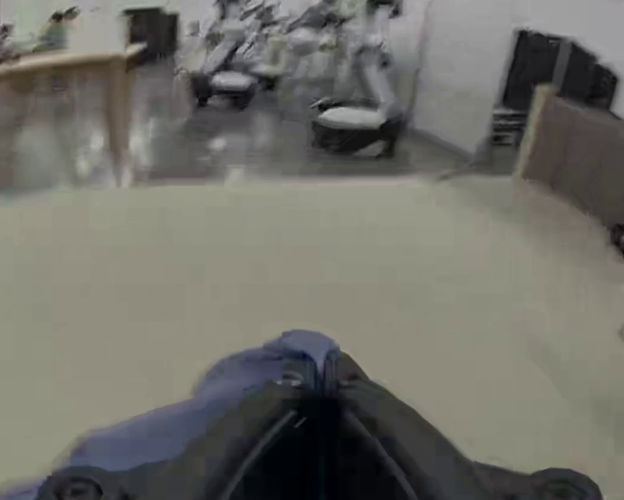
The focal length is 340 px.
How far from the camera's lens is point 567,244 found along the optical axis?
763mm

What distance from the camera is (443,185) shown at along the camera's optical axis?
103.0cm

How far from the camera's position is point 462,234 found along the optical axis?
2.496ft

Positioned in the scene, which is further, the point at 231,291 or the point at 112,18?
the point at 112,18

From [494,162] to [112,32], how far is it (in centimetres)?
325.9

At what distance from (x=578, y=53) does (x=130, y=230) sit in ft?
15.494

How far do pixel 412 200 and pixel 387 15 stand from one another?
174.8 centimetres

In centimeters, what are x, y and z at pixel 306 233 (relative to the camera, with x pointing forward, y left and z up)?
(70.1, 1.1, 3.3)

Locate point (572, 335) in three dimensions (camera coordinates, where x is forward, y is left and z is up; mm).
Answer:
(496, -470, -173)

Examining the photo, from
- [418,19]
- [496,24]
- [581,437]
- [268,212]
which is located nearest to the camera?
[581,437]

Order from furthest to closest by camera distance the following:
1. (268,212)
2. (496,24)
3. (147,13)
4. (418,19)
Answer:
(147,13) > (418,19) > (496,24) > (268,212)

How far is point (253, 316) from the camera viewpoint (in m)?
0.498

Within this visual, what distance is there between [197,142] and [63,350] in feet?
7.949

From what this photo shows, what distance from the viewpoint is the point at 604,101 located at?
334.8 centimetres

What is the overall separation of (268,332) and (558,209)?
1.023 meters

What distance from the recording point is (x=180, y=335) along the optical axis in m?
0.448

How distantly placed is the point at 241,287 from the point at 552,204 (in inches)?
41.02

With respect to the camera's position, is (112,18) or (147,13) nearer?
(112,18)

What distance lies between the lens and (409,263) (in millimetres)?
647

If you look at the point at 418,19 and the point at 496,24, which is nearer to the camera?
the point at 496,24

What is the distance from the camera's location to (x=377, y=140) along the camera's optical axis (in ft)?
7.798

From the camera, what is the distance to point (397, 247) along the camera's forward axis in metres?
0.692

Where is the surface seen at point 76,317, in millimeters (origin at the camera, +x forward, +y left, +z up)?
(433, 353, -111)
